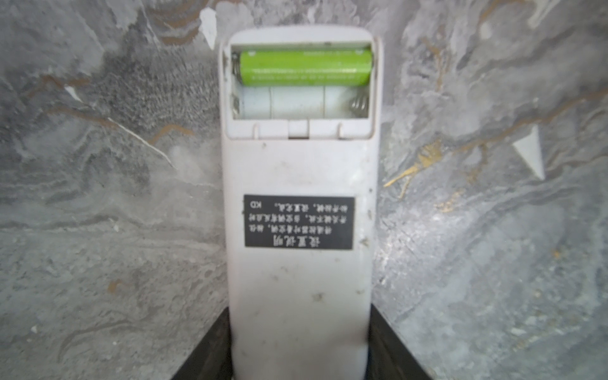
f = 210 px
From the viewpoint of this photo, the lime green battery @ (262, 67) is 0.069 metres away.
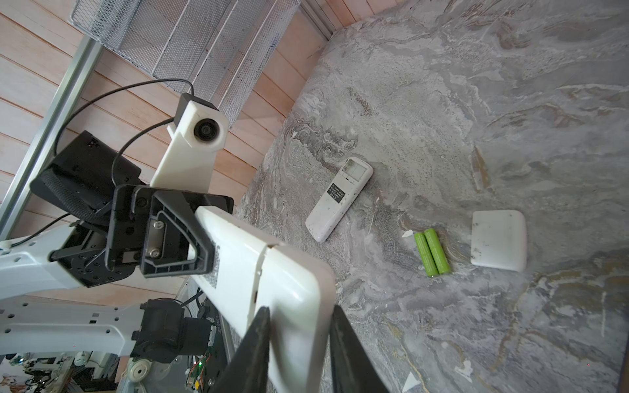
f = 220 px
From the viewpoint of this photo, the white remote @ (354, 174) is 0.335 metres away.
